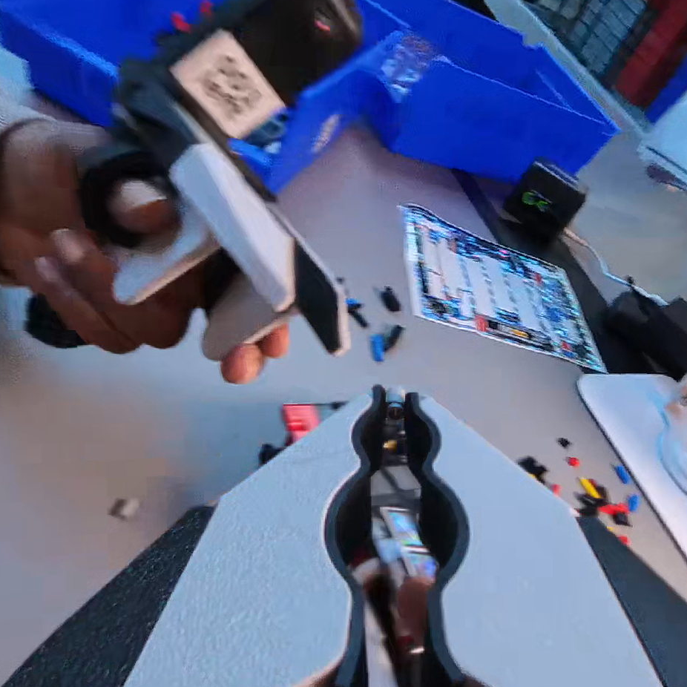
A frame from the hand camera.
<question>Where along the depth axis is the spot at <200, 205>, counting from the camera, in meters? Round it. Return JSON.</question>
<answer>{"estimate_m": 0.20}</answer>
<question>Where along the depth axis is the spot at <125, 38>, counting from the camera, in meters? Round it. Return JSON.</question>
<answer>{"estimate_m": 0.60}</answer>
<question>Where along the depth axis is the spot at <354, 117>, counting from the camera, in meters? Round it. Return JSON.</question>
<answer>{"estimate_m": 0.69}</answer>
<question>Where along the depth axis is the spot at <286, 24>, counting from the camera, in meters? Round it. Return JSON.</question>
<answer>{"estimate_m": 0.28}</answer>
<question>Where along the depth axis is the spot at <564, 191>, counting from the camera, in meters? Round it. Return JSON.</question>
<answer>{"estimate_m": 0.67}</answer>
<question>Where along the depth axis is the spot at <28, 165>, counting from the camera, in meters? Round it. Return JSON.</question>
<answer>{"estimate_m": 0.28}</answer>
